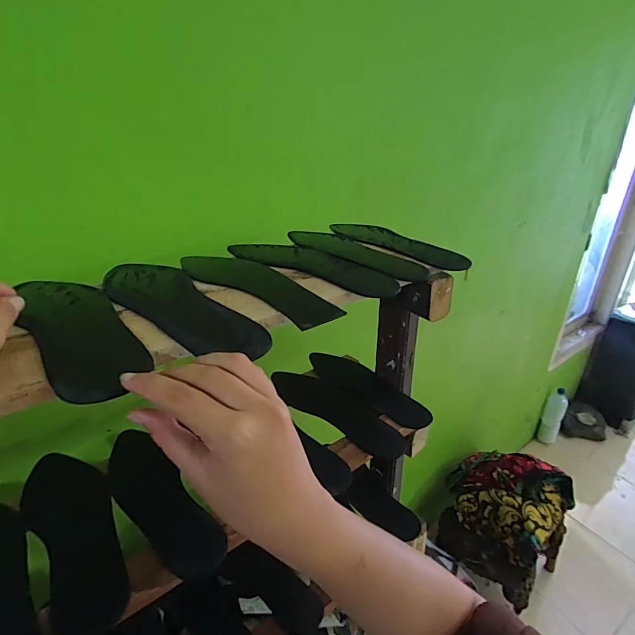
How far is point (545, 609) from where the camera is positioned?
132.1 centimetres

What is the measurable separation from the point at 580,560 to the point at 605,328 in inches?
50.13

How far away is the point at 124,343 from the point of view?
0.909 ft

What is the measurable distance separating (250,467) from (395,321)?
0.40 m

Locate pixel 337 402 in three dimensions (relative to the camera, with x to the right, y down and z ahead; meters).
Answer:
(0.030, 0.127, 0.568)

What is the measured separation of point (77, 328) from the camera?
29.3cm

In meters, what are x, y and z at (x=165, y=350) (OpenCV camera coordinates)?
(-0.111, 0.024, 0.278)

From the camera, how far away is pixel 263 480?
204 millimetres

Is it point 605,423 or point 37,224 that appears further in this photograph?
point 605,423

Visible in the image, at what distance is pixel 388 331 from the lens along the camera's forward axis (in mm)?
588

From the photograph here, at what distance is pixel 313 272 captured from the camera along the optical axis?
408mm

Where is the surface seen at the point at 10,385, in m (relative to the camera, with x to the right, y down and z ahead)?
(-0.187, 0.042, 0.232)

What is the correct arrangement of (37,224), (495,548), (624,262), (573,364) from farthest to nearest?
(624,262) > (573,364) > (495,548) > (37,224)

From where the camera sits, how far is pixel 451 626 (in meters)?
0.28

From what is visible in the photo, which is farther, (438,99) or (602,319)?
(602,319)

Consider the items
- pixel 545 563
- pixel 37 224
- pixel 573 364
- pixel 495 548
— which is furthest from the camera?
pixel 573 364

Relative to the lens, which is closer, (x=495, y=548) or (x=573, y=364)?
(x=495, y=548)

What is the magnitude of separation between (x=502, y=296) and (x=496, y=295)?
0.079 feet

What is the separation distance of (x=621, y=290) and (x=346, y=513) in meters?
2.68

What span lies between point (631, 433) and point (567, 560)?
3.681ft

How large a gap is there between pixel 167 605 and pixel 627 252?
9.071 feet

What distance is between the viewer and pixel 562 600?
133.8 cm

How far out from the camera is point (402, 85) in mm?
706
